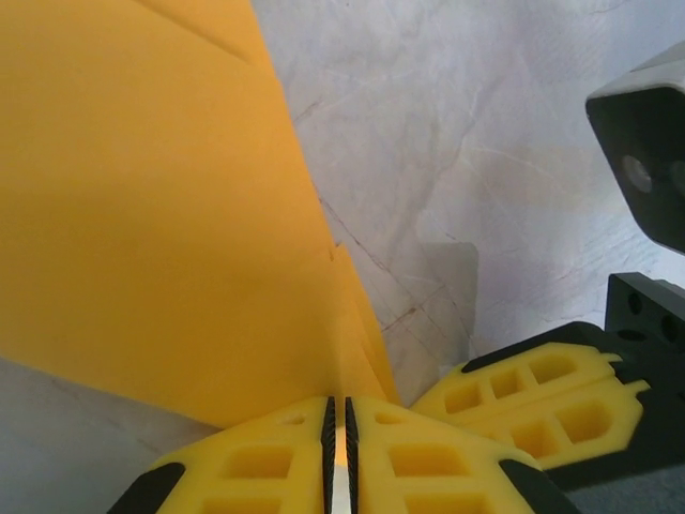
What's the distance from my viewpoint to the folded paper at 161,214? about 62 mm
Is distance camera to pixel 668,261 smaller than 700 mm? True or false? true
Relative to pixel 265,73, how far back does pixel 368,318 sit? about 29 mm
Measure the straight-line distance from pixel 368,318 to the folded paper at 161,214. about 54 mm
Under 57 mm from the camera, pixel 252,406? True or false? false
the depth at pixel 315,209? about 82 mm
